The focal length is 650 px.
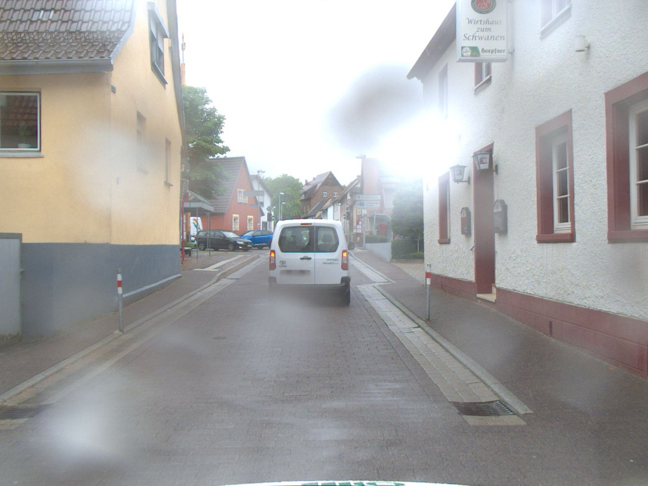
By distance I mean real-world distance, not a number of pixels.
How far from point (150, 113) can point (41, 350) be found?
26.0 feet

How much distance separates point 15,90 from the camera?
12332mm

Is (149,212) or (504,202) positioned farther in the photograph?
(149,212)

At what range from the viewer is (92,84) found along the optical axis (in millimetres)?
12321

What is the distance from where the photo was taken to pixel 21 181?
12237 mm

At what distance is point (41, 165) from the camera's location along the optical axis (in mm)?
12271

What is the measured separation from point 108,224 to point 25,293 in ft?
9.53

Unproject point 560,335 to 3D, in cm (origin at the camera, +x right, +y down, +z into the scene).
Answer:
(321, 119, 889)

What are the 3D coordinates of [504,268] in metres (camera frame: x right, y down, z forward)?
(3.11, 0.41, 11.28)

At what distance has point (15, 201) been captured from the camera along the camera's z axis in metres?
12.3

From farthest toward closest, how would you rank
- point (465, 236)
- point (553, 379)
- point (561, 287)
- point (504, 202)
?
1. point (465, 236)
2. point (504, 202)
3. point (561, 287)
4. point (553, 379)

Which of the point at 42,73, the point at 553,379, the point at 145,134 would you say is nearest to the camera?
the point at 553,379

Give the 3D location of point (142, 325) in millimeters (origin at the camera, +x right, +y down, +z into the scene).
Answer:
(-2900, 1261, 10435)

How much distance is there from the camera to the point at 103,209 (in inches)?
487

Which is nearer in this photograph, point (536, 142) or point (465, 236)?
point (536, 142)

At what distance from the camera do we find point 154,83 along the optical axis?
16.0 meters

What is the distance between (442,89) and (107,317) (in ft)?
31.6

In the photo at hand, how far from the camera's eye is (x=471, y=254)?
13584 millimetres

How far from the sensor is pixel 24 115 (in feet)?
49.2

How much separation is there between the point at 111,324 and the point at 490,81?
7.96 meters

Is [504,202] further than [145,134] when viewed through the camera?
No

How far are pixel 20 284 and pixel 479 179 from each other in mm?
8490

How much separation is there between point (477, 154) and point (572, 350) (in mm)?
5925
